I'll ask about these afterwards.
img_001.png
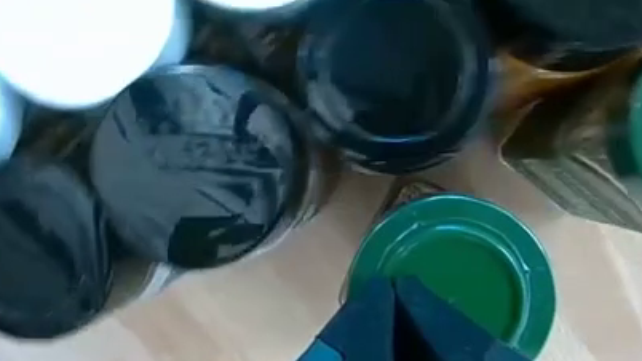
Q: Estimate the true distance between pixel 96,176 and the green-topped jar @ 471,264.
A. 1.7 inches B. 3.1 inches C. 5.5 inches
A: B.
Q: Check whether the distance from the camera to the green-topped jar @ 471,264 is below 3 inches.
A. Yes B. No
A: B.
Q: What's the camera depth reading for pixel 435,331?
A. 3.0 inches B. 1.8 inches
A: A.
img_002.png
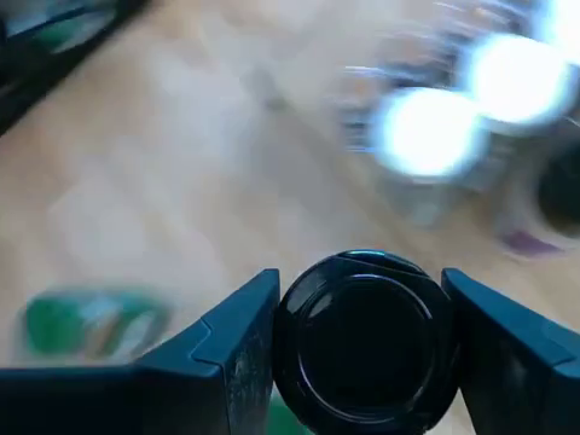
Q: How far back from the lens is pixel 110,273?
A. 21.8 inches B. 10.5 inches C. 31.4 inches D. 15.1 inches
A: D.
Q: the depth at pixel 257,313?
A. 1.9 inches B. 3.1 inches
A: B.
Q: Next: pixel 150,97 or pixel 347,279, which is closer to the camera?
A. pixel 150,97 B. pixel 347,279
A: B.
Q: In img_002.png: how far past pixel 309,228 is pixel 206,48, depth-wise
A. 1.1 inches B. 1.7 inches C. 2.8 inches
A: C.
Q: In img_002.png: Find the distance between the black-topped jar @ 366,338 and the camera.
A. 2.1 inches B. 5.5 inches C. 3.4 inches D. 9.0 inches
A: C.
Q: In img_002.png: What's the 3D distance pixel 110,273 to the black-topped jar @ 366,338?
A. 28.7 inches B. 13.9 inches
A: B.
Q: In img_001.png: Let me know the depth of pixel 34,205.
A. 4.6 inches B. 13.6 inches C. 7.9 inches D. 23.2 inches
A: A.
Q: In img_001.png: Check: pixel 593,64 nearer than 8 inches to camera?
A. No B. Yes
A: B.
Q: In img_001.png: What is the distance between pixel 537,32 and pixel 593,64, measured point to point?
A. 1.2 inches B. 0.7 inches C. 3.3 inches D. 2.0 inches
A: B.
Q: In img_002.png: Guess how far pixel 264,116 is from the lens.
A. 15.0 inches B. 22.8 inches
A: A.
